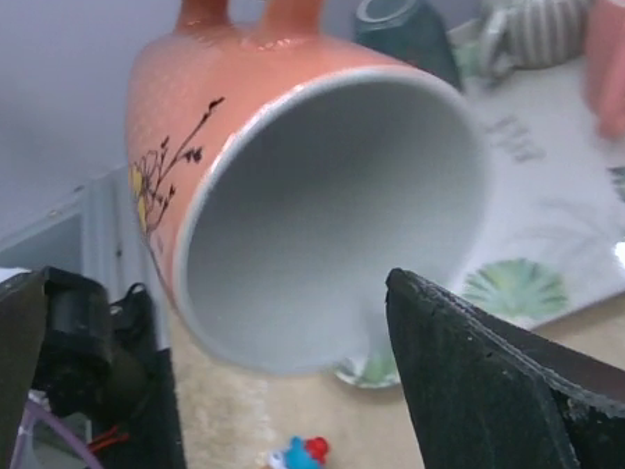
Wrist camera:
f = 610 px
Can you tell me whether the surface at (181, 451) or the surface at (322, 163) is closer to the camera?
Should be the surface at (322, 163).
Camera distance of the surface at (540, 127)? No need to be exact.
It's roughly 53 cm from the lens.
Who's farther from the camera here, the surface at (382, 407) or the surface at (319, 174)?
Looks like the surface at (382, 407).
